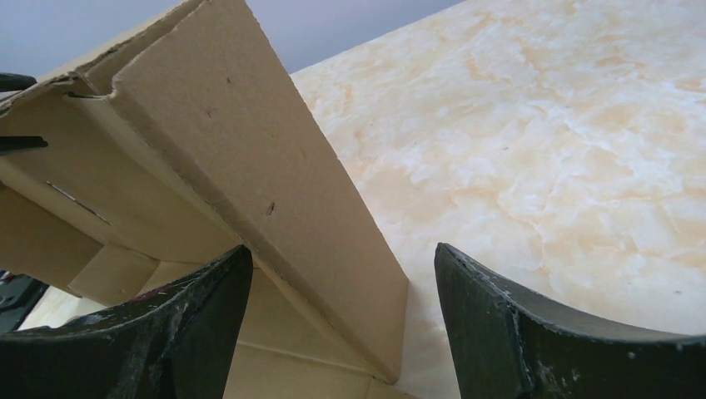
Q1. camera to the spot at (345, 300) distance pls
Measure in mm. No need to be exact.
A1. 146 mm

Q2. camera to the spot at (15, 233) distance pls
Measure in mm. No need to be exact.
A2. 302 mm

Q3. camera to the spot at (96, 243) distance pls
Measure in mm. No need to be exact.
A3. 356 mm

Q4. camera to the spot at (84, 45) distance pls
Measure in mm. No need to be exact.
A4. 606 mm

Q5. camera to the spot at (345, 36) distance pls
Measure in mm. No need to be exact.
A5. 577 mm

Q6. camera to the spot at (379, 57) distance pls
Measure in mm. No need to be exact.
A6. 477 mm

